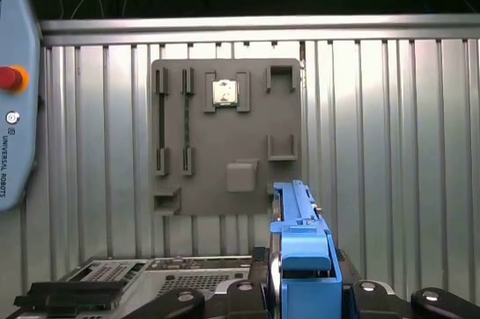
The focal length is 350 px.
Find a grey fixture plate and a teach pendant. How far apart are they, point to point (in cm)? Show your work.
Grey fixture plate: at (224, 139), depth ≈ 48.2 cm
Teach pendant: at (14, 103), depth ≈ 44.8 cm
Gap across the image ≈ 27.2 cm
Depth gap = 48.2 − 44.8 = 3.4 cm
Straight-line distance = √(gap across the image² + depth gap²) = √(27.2² + 3.4²) = 27.4 cm
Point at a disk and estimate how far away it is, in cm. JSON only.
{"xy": [301, 248], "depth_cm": 12.1}
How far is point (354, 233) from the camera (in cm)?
49.4
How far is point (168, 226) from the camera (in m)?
0.486
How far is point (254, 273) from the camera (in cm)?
12.0
